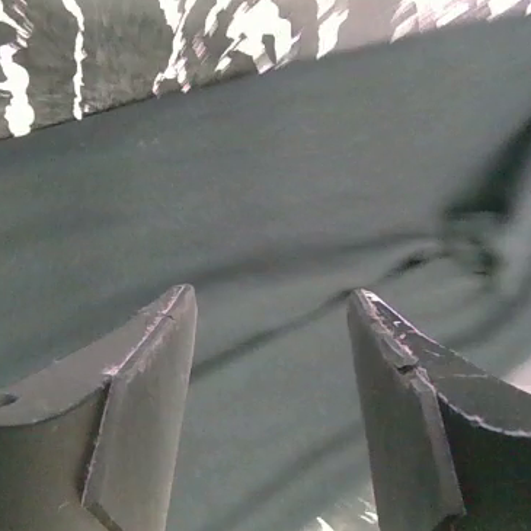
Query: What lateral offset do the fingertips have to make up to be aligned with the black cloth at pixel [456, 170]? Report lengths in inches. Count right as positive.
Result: 4.5
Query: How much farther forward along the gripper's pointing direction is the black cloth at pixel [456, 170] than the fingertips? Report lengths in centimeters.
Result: 18.7
